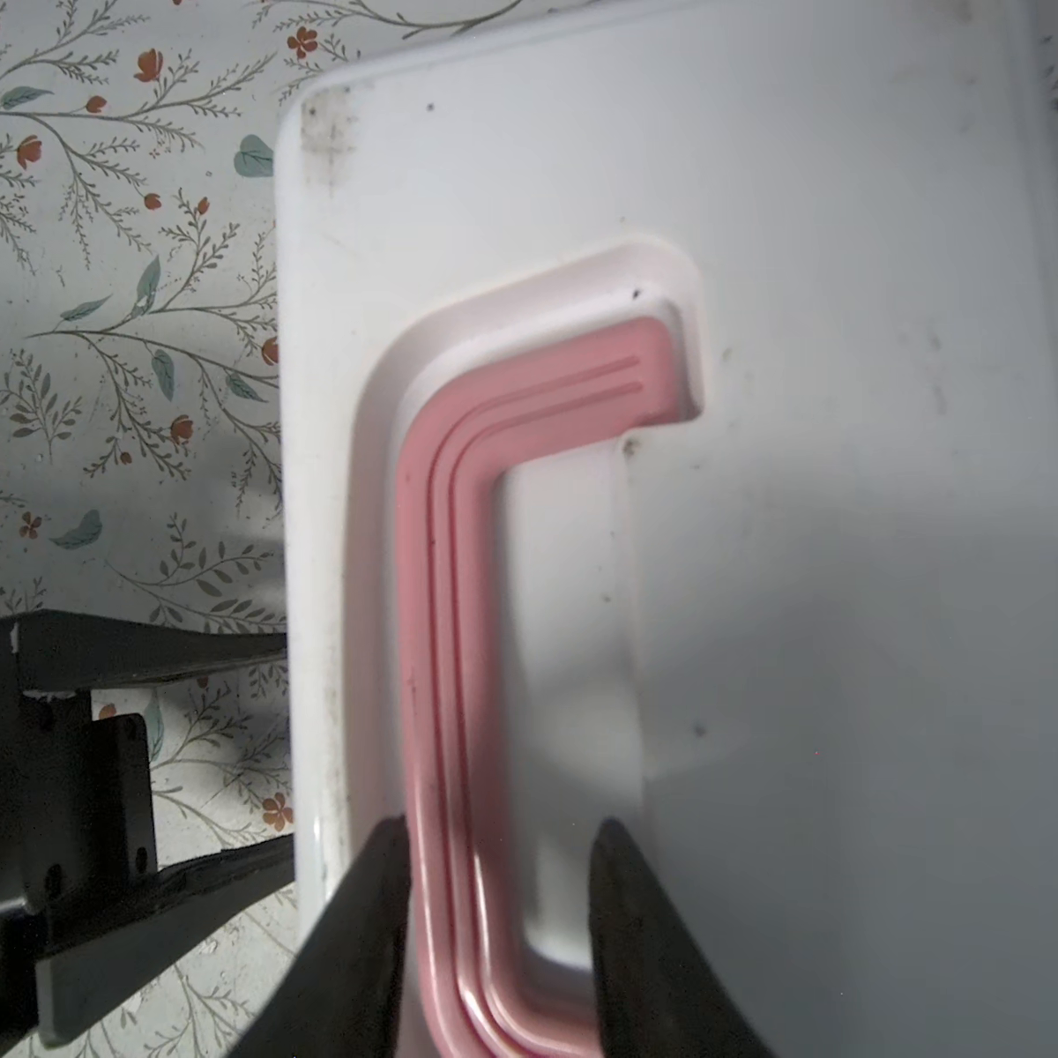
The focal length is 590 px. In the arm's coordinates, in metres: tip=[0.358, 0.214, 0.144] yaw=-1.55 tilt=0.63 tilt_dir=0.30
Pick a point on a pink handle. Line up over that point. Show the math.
Pink handle: pixel (445, 549)
Going straight down, the gripper lands at: (506, 830)
Offset right in the image ≈ -0.011 m
Offset up in the image ≈ 0.047 m
Image right, in the arm's axes = (cos(yaw), sin(yaw)) = (cos(-1.55), sin(-1.55)) = (0.021, -1.000)
Image up, in the arm's axes = (-sin(yaw), cos(yaw)) = (1.000, 0.021)
Move = offset right · image right + offset up · image up = -0.011 · (0.021, -1.000) + 0.047 · (1.000, 0.021) = (0.047, 0.012) m
Target = tip + move = (0.358, 0.214) + (0.047, 0.012) = (0.405, 0.226) m
Length of the move = √(0.047² + 0.012²) = 0.049 m
Lined up to begin with (within 0.02 m)? 0.049 ≥ 0.02, so no
